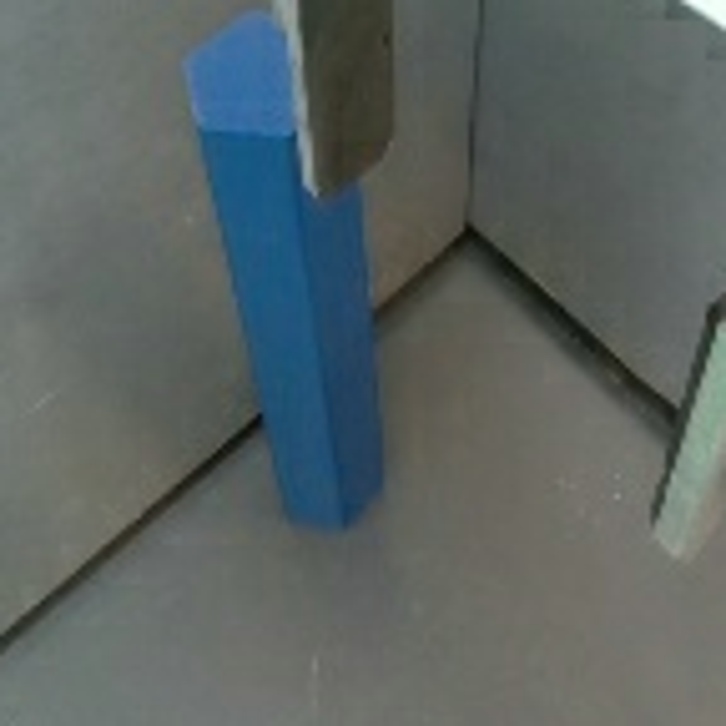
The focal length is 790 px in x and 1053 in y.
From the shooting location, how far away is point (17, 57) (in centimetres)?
32.7

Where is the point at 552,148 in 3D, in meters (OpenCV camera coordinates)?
(0.093, -0.078, 0.386)

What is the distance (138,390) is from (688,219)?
0.243m

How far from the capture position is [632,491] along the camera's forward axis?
1.088 ft

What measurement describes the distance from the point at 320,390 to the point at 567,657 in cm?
12.3

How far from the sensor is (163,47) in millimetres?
350

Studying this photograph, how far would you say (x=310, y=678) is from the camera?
30.3cm

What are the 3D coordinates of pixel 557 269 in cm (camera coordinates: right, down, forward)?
(9.4, -3.4, 37.9)

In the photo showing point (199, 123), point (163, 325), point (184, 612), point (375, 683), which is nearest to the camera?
point (199, 123)

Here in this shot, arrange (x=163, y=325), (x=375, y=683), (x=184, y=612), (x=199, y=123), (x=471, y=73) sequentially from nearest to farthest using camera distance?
(x=199, y=123) → (x=375, y=683) → (x=184, y=612) → (x=163, y=325) → (x=471, y=73)

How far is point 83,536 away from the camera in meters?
0.329

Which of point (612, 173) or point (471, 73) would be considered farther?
point (471, 73)

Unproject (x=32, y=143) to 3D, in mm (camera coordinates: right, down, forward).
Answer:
(-127, -63, 328)

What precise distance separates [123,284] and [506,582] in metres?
0.182

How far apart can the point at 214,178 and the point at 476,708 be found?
169mm

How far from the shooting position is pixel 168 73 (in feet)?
1.150

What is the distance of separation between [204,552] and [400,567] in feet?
0.273

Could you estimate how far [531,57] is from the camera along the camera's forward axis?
39.6 centimetres

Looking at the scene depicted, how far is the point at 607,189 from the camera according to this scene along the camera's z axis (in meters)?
0.366

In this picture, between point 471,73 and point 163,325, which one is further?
point 471,73

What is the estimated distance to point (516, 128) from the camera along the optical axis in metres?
0.399

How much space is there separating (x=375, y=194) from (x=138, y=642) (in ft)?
0.612
